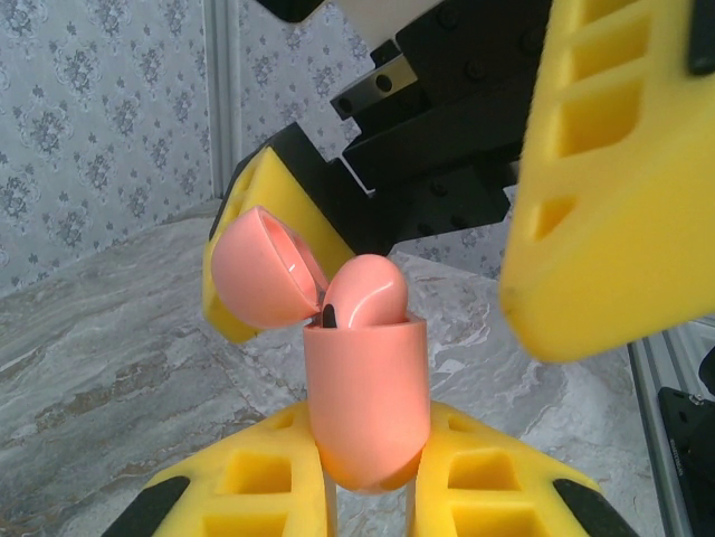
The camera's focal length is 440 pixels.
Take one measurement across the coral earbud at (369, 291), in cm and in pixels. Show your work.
Physical size: about 1.5 cm
Endpoints: (326, 291), (407, 291)
Apparent size = 407 - 326 = 81 px
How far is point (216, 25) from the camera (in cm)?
71.4
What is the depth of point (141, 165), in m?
0.672
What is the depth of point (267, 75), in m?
0.746
